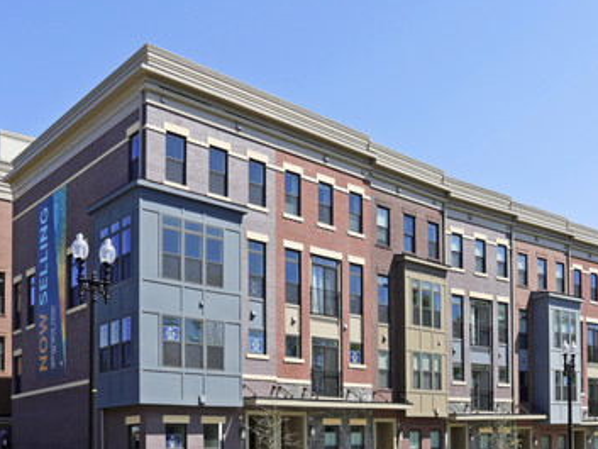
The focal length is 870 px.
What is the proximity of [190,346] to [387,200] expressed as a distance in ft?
49.3

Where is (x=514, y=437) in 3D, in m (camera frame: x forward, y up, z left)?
(42.86, -10.75, -10.83)

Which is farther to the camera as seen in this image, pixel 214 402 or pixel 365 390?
pixel 365 390

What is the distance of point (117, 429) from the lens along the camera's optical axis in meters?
31.9

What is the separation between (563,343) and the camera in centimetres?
5179

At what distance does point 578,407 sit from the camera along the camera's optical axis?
168ft

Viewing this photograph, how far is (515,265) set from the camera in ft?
166

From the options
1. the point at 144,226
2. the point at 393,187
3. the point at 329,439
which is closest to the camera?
the point at 144,226

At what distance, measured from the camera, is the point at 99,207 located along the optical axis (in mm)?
33386

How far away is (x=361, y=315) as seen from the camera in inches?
1574

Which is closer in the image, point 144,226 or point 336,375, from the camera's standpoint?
point 144,226

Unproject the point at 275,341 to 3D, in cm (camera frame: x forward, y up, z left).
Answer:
(3507, -471, 95)

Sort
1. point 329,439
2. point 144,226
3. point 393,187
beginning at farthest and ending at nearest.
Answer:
point 393,187, point 329,439, point 144,226

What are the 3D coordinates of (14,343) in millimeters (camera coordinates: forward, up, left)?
(42586, -5718, 13630)

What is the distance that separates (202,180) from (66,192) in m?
7.98

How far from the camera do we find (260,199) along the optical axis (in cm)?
3594

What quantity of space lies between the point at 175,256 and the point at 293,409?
8.12 meters

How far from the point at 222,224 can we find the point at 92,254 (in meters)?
5.51

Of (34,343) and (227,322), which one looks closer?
(227,322)

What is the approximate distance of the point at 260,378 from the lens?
112 feet

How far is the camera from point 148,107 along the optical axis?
1275 inches

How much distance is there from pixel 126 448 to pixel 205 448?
111 inches

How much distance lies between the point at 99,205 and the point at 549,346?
29.3 m
